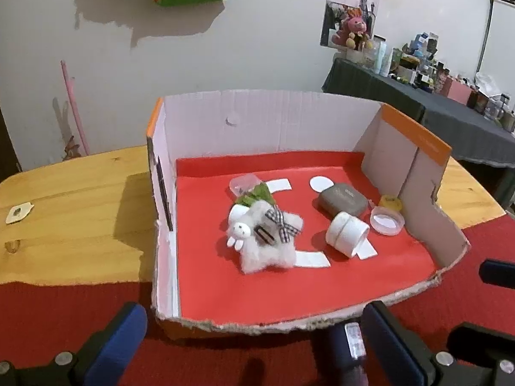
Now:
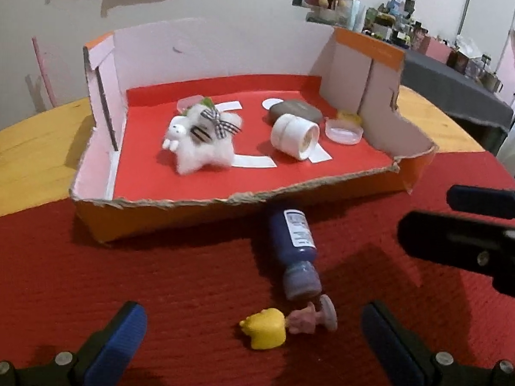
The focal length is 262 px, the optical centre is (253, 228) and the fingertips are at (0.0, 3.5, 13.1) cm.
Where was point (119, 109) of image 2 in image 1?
[170, 183]
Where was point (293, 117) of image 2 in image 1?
[348, 217]
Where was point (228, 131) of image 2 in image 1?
[291, 234]
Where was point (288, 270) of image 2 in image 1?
[343, 374]
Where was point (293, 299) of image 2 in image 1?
out of view
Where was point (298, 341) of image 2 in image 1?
out of view
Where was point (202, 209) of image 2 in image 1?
[282, 331]
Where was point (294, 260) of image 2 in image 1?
[349, 367]
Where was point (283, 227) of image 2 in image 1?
[343, 341]
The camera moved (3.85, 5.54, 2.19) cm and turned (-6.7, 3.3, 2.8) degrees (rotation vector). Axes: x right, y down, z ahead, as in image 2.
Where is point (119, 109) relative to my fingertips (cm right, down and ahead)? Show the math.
Same point in image 1: (170, 183)
Lens distortion: too large to triangulate
Estimated depth ~ 23.9 cm
Right of the camera ~ -14.8 cm
Down from the camera ~ -13.2 cm
Offset = (right, down, depth) - fingertips = (-14.8, -13.2, 23.9) - (0.0, 3.5, 13.1) = (-14.8, -16.7, 10.8) cm
Between the fingers? no
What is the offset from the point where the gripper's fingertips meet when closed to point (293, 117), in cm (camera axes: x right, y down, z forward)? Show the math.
Same point in image 1: (348, 217)
Lens distortion: too large to triangulate
Estimated depth ~ 20.6 cm
Right of the camera ~ 3.4 cm
Down from the camera ~ -9.4 cm
Offset = (right, down, depth) - fingertips = (3.4, -9.4, 20.6) - (0.0, 3.5, 13.1) = (3.4, -12.9, 7.5) cm
Between the fingers? no
